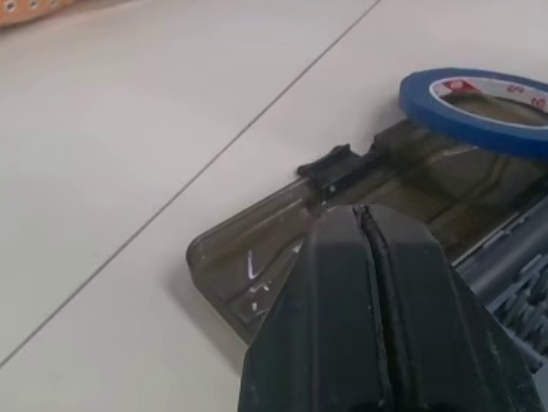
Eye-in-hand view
<question>Camera-to-surface at (248, 124) range?</question>
<answer>about 34.2 centimeters</answer>
<question>From this vantage point, how far off is the surface at (282, 58)?</question>
<answer>about 39.4 centimeters</answer>
<question>Find the distance between the surface at (263, 185) and the camera.</question>
<answer>about 30.4 centimeters</answer>
<question>What's the distance between the surface at (248, 124) and the surface at (263, 185)?</question>
<answer>about 5.4 centimeters</answer>
<question>Ranking the surface at (423, 197) and the surface at (110, 3) by distance from the camera, which comes out farther?</question>
<answer>the surface at (110, 3)</answer>
<question>Depth reading at the surface at (459, 73)?</question>
<answer>about 34.8 centimeters</answer>
<question>Estimate the camera's range to the surface at (397, 295).</question>
<answer>about 6.7 centimeters</answer>
<question>Calculate the distance from the surface at (110, 3) to the surface at (282, 58).</question>
<answer>about 16.5 centimeters</answer>
